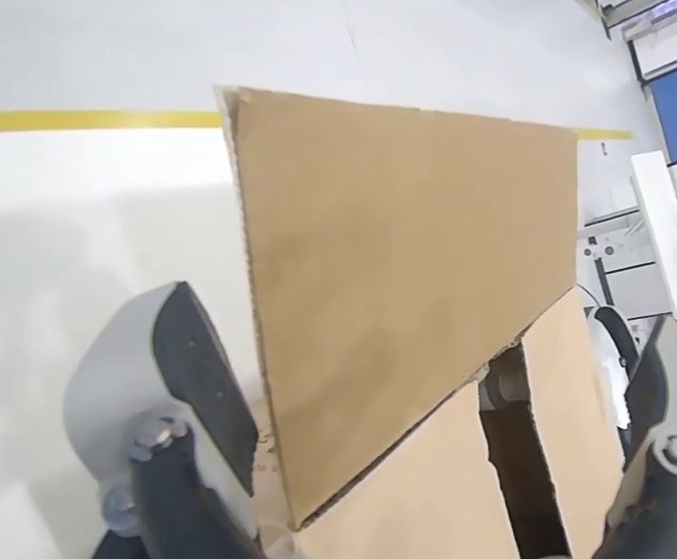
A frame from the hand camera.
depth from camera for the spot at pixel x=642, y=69 It's roughly 198.9 inches from the lens.
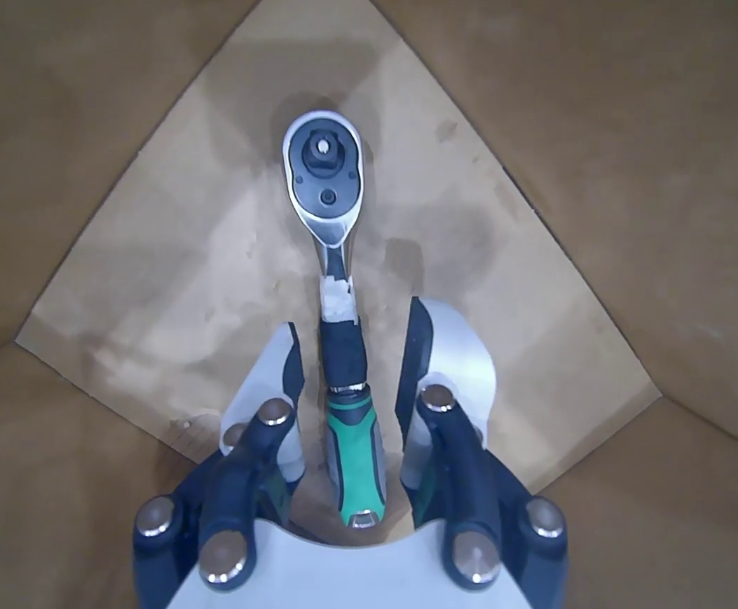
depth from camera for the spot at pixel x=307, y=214 It's roughly 5.2 inches from the lens.
